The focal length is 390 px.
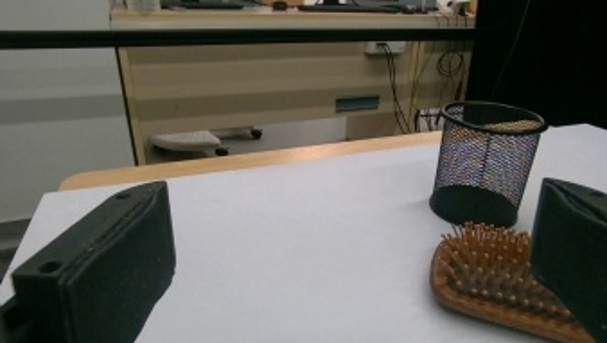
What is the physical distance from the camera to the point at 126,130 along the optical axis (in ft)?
4.435

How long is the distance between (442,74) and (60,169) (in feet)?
5.199

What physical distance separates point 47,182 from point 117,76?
1.445 feet

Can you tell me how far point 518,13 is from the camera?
134.7 centimetres

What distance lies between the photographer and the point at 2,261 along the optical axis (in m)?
1.299

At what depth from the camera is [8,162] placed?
4.153ft

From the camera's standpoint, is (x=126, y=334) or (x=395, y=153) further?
(x=395, y=153)

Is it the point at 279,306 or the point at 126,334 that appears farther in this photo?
the point at 279,306

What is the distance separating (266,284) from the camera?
27.7 centimetres

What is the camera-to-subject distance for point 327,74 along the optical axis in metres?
1.565

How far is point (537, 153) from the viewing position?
52.9 cm

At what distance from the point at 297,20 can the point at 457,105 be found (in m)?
1.170

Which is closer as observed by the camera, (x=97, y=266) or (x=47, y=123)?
(x=97, y=266)

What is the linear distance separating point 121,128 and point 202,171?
0.993 meters

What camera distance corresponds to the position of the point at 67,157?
1318 millimetres

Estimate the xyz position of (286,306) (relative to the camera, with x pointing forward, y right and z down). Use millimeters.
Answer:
(258, -11, 89)

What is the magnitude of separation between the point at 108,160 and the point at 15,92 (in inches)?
13.19

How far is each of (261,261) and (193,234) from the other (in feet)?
0.231

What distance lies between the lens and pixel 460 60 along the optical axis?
1.751 meters

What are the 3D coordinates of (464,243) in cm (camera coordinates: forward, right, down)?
(28.0, 11.7, 5.2)

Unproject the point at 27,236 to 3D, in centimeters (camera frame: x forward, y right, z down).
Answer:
(32.4, -22.9, 5.4)

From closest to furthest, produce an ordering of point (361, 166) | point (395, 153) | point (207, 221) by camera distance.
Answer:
point (207, 221)
point (361, 166)
point (395, 153)

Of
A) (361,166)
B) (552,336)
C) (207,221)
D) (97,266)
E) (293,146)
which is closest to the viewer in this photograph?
(97,266)
